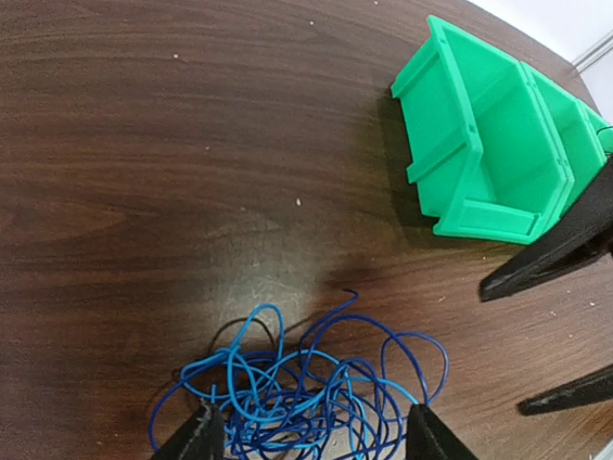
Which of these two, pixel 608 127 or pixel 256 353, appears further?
pixel 608 127

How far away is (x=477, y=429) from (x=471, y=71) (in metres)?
0.321

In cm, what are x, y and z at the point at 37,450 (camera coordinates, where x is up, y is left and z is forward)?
(-11.9, 14.7, 13.6)

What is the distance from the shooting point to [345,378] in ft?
0.677

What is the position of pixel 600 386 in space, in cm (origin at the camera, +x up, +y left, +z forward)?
(-4.6, -8.7, 7.7)

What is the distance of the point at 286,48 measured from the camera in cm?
29.7

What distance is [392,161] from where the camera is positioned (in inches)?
11.45

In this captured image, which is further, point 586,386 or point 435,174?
point 435,174

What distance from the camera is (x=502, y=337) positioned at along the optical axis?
0.272m

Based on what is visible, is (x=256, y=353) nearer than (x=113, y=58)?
Yes

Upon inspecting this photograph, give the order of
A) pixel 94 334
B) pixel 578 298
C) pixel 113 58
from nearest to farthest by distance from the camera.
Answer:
1. pixel 94 334
2. pixel 113 58
3. pixel 578 298

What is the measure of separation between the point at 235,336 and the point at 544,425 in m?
0.295

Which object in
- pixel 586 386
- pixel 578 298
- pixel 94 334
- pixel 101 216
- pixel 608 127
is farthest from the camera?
pixel 608 127

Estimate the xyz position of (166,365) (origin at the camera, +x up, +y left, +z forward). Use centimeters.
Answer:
(-7.4, 7.7, 18.1)

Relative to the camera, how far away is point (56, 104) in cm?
20.6

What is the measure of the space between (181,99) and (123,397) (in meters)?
0.199

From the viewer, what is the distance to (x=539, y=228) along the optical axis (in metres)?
0.273

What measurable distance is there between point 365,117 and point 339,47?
0.087 metres

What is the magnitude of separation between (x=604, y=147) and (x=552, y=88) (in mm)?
164

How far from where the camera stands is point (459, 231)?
0.249 m

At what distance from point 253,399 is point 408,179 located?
0.201 m

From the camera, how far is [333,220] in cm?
25.0

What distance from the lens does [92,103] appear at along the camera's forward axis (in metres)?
0.216
